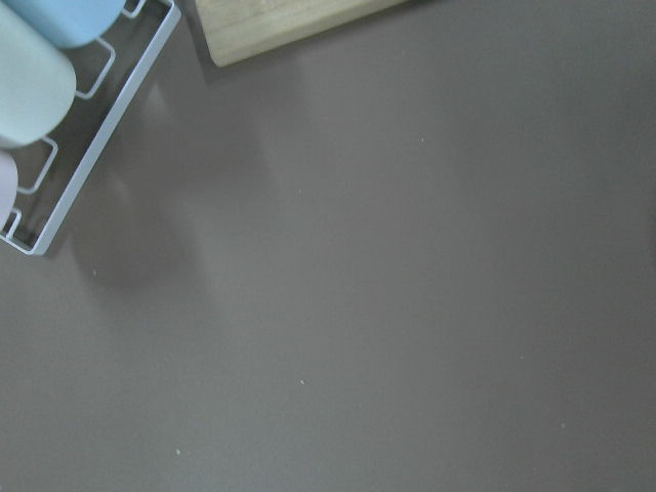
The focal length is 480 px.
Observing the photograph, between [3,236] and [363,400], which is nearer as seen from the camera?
[363,400]

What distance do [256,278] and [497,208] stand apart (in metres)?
0.187

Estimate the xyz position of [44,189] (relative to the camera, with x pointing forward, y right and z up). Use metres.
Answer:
(0.385, -0.230, 0.048)

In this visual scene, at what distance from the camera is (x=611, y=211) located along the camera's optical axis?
0.341 meters

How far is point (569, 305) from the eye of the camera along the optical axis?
34.0 centimetres

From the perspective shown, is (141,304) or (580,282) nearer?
(580,282)

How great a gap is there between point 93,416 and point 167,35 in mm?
307

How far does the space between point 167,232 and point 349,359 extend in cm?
17.2

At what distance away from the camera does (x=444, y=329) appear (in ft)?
1.141

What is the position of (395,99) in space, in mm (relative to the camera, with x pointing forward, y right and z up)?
(361, 50, 113)

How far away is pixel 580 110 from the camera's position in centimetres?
34.7

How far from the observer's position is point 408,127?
359mm

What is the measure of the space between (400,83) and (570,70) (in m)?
0.124

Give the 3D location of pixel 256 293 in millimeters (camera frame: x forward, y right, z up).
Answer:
(364, -55, -34)

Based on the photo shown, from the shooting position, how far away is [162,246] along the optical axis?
0.374 meters

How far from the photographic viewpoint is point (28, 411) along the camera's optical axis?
0.377 m

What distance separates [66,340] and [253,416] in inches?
6.38

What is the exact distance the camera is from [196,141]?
1.235ft

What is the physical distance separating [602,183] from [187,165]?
311 millimetres

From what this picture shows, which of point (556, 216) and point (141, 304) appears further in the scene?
point (141, 304)

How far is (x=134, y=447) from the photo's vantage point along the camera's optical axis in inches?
14.40
